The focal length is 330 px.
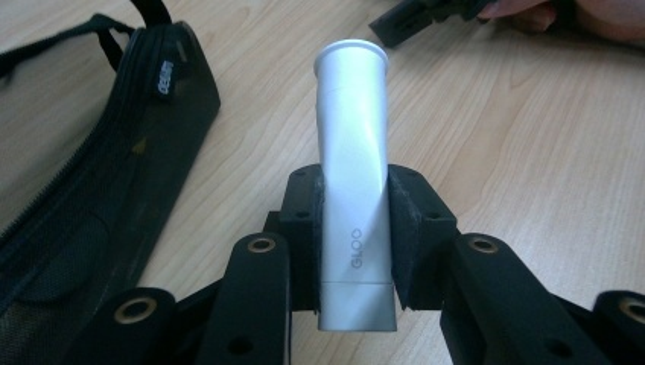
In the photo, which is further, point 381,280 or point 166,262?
point 166,262

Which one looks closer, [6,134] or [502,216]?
[502,216]

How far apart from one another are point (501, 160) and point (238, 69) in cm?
19.2

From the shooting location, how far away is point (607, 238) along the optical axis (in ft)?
0.574

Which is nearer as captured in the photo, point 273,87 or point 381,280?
point 381,280

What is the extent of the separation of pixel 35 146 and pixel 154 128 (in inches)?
5.48

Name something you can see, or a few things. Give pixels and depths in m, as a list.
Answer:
- pouch (98,183): 0.111 m
- white glue tube (353,175): 0.101 m

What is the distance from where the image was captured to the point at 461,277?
0.220 feet

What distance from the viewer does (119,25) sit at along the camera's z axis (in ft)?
0.585

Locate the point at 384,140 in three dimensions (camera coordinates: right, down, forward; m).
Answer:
(0.021, -0.014, 0.113)

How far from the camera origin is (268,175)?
7.80 inches

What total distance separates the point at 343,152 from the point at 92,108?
0.693 ft

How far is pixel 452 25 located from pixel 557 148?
0.131 meters

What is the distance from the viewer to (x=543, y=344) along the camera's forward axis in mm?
48

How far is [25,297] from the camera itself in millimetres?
101

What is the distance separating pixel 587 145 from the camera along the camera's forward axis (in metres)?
0.205

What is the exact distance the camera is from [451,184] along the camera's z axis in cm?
19.3

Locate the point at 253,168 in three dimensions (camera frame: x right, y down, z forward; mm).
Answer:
(-42, -9, 201)
